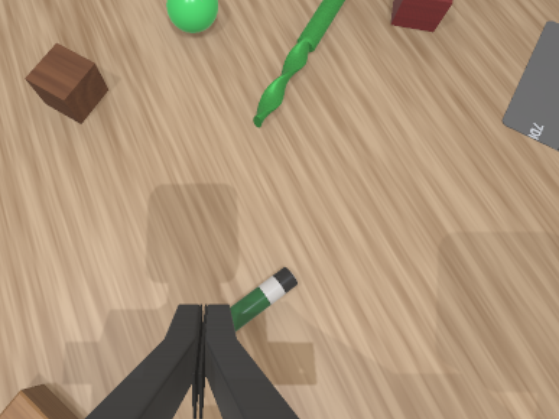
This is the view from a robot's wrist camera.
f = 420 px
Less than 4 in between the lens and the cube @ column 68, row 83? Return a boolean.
False
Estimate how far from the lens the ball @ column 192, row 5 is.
8.8 in.
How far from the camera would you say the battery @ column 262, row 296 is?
7.9 in.
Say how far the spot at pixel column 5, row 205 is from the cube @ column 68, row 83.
3.0 in.
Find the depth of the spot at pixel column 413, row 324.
8.5 in.
